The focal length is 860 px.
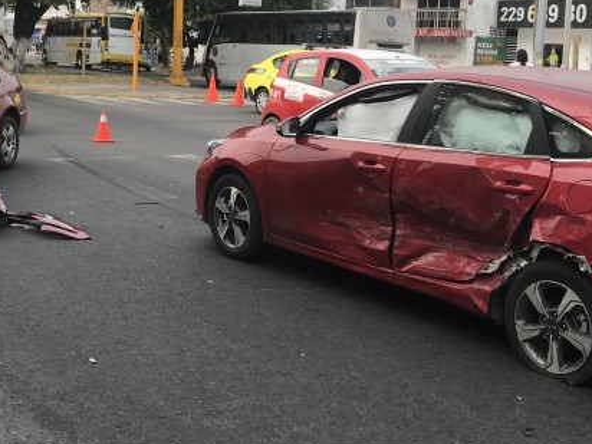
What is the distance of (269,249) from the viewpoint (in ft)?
22.3

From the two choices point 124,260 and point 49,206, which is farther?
point 49,206

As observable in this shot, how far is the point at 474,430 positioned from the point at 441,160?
1.64m

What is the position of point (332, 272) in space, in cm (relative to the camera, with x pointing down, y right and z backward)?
(36, 27, -637)

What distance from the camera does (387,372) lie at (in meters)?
4.49

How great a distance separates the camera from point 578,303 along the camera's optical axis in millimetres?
4332

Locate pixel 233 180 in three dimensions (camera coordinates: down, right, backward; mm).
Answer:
(-318, -476, -6504)

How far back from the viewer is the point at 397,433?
12.5 ft

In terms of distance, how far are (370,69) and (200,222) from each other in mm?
5258

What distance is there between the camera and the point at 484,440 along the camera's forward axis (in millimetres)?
3785

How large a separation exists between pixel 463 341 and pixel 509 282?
56 cm

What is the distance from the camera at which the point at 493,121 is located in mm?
4848

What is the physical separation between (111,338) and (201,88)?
1148 inches

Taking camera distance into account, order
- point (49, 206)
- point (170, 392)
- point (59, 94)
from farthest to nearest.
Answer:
point (59, 94)
point (49, 206)
point (170, 392)

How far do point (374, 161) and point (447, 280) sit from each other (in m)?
0.88

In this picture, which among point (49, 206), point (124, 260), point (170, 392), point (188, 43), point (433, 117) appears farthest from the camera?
point (188, 43)

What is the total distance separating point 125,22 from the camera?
1757 inches

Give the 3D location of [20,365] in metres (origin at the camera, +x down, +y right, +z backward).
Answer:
(0.72, -1.38, -4.33)

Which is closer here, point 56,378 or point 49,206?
point 56,378

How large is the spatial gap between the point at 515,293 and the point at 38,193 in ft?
19.7

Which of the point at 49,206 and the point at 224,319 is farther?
the point at 49,206

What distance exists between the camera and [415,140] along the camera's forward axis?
5.16 m

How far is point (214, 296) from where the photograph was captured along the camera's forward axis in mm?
5637
